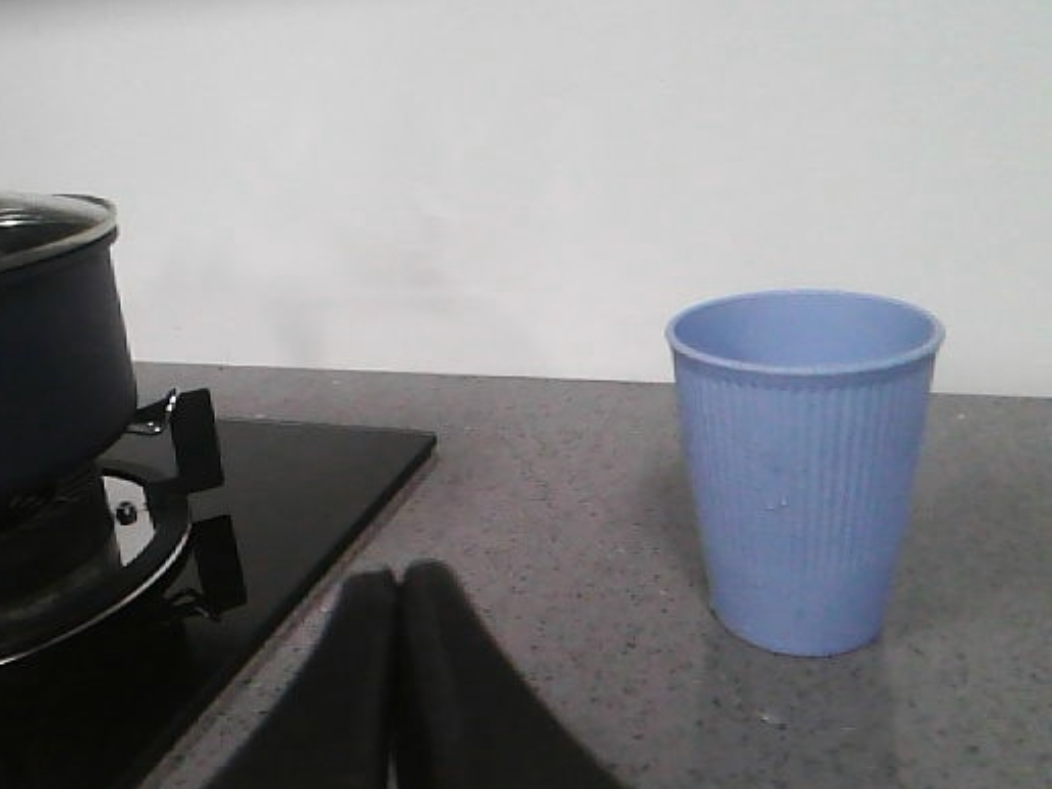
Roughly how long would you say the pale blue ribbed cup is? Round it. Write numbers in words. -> Twelve centimetres
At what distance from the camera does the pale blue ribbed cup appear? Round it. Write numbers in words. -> Twenty-nine centimetres
